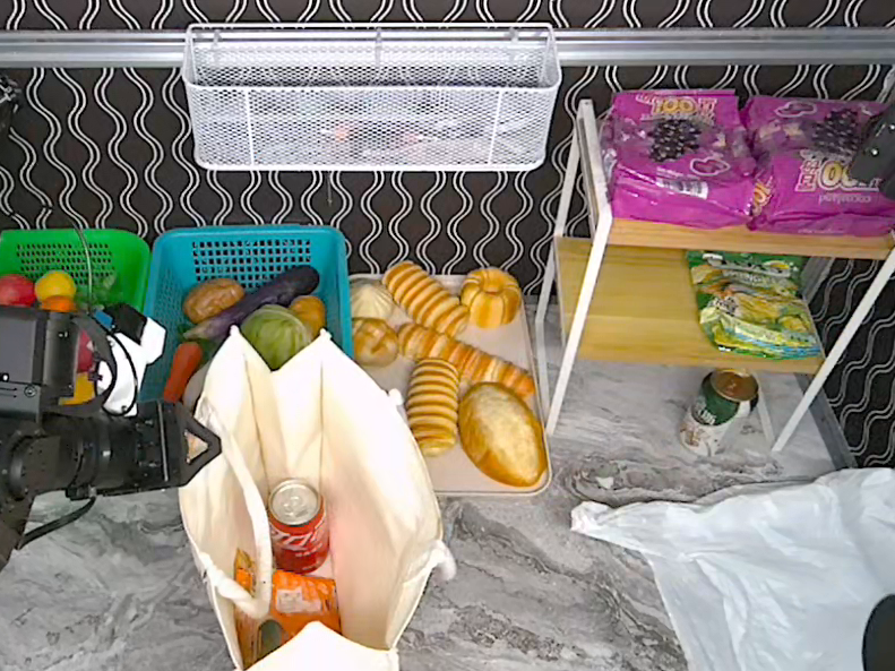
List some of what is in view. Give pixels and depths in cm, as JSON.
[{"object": "striped bread roll", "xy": [433, 388], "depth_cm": 109.0}, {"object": "green yellow snack bag", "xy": [762, 306], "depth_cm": 96.9}, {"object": "teal plastic basket", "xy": [180, 257], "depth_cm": 117.3}, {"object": "beige bread tray", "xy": [457, 350], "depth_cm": 112.8}, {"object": "pumpkin shaped bread", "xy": [492, 298], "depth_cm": 117.2}, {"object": "purple eggplant", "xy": [299, 281], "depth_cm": 117.5}]
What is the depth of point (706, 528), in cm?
95.8
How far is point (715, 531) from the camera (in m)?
0.954
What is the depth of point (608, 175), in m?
0.840
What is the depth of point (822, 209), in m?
0.783
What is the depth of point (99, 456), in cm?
60.0
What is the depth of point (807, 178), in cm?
78.0
